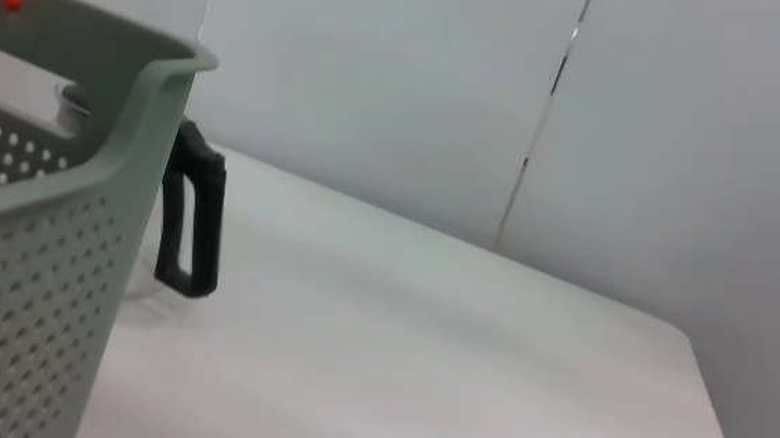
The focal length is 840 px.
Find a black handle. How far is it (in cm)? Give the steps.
Pixel: (194, 162)
Edges: (185, 294), (198, 130)
Size in pixels = √((198 - 185)² + (294 - 130)²) = 165 px
Physical size ≈ 10.3 cm
Depth = focal length × physical size / size in pixels = 840 × 10.3 / 165 = 52.4 cm
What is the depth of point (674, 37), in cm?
83.2
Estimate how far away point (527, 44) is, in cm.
87.1
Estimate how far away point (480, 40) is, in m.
0.883
